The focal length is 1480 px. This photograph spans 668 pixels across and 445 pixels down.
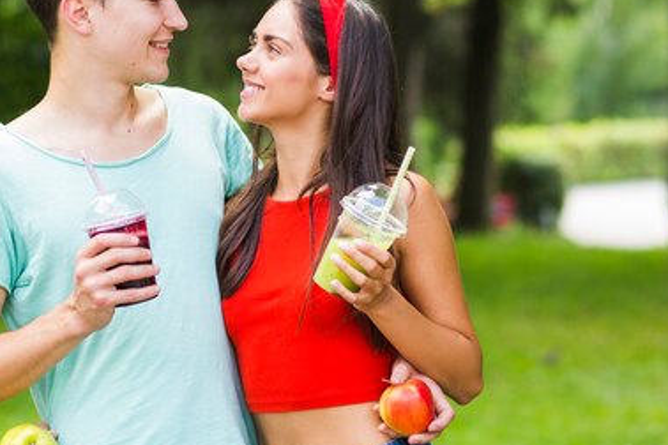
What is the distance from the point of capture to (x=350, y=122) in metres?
3.09

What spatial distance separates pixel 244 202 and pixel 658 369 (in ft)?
27.1

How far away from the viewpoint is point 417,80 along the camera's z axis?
22295mm

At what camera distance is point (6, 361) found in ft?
8.72

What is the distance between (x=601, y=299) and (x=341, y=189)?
40.0 ft

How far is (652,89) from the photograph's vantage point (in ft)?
219

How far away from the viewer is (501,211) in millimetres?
27709

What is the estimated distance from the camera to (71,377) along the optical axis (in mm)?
2852

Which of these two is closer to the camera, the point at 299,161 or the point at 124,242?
the point at 124,242

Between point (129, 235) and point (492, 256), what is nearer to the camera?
point (129, 235)

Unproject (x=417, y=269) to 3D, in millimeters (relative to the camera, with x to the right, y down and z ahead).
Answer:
(169, 95, 3005)

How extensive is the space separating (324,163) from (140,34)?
18.9 inches

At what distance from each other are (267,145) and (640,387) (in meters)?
7.21

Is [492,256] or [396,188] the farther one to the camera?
[492,256]

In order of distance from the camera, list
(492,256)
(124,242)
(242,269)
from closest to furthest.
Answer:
(124,242), (242,269), (492,256)

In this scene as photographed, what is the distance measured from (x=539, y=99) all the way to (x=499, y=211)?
2246 centimetres

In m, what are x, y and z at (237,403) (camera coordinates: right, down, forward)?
(-0.20, 0.37, 3.01)

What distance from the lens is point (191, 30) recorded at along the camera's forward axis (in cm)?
1704

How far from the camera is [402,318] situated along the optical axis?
2.87 meters

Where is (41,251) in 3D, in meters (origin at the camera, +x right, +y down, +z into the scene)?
(-0.55, 0.05, 2.79)

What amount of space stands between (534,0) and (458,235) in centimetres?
967

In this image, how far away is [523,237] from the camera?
21.0 meters

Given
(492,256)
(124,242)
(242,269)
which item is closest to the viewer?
(124,242)
